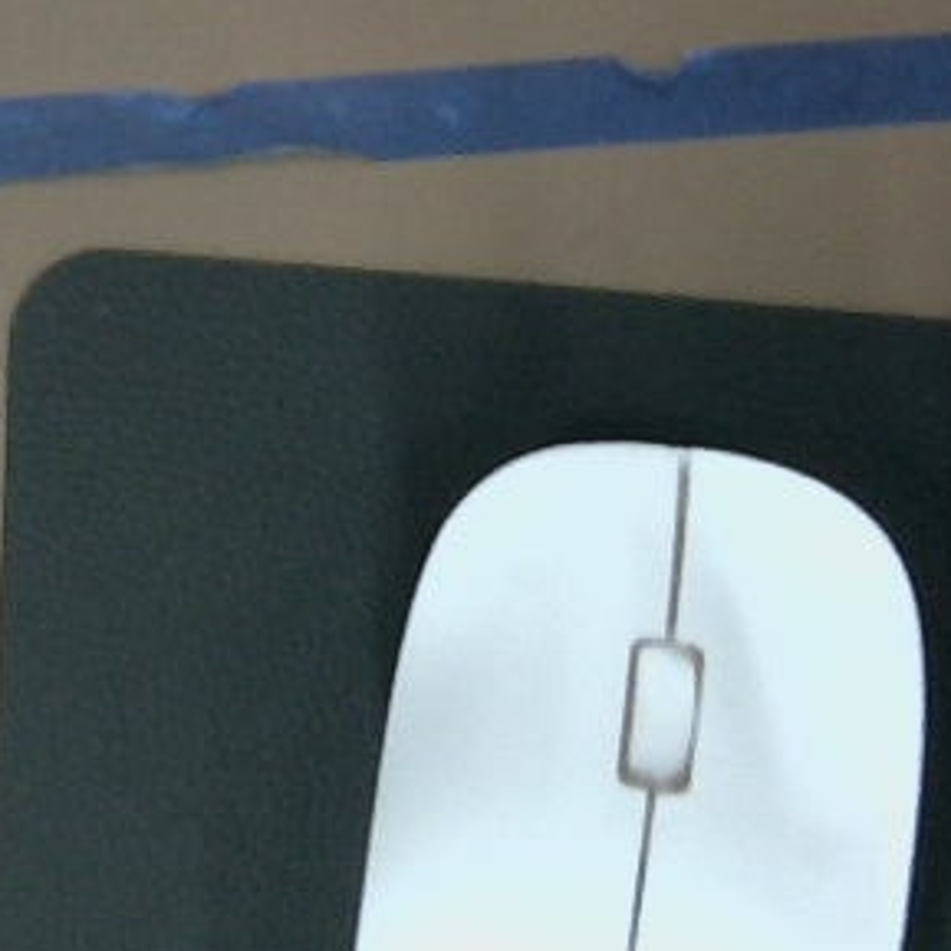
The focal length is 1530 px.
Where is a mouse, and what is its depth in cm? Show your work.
Position in the image: (646, 797)
Edge pixels: (374, 823), (910, 883)
Apparent size = √((910 - 374)² + (883 - 823)²) = 539 px
Real size ≈ 6.0 cm
Depth = focal length × real size / apparent size = 1530 × 6.0 / 539 = 17.0 cm
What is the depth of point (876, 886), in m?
0.170
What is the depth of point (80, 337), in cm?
17.9
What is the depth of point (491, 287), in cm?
17.7
